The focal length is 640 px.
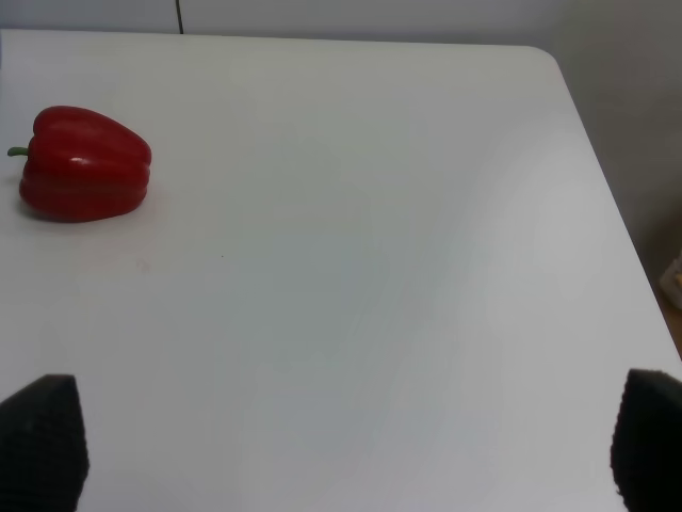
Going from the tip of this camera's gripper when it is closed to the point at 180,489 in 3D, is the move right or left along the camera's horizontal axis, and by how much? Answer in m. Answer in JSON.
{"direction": "left", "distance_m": 0.096}

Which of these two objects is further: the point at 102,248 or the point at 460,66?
the point at 460,66

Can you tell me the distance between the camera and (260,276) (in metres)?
0.476

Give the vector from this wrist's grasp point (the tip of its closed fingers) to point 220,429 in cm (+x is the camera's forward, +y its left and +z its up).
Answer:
(27.9, 7.8, -7.4)

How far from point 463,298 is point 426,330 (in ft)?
0.136

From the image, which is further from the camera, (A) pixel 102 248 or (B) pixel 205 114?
(B) pixel 205 114

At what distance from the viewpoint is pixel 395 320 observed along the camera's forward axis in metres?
0.458

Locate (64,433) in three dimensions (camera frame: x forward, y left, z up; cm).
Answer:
(10.9, 4.6, -2.9)

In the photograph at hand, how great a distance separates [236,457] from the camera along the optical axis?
388 mm

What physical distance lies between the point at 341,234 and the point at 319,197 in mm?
43

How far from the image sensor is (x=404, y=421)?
409 millimetres

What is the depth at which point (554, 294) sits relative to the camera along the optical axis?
48.1 centimetres

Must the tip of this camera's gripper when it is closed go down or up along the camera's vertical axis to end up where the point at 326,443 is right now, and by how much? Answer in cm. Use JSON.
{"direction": "down", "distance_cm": 8.2}

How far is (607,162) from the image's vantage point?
2.892 ft

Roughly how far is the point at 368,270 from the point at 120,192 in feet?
0.630

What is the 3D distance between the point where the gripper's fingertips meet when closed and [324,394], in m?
0.303

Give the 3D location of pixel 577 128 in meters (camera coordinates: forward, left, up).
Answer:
(0.610, -0.225, 0.124)

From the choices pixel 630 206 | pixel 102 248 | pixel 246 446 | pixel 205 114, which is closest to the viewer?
pixel 246 446

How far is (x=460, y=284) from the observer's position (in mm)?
483

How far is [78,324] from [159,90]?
0.871 feet

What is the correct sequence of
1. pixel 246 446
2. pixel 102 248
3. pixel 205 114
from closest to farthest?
pixel 246 446
pixel 102 248
pixel 205 114

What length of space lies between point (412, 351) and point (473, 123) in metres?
0.264

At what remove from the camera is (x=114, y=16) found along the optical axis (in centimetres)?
64.7

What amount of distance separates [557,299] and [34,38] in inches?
21.78

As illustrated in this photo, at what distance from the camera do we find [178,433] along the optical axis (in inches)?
15.54

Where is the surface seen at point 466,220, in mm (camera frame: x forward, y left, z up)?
(525, -104, 33)
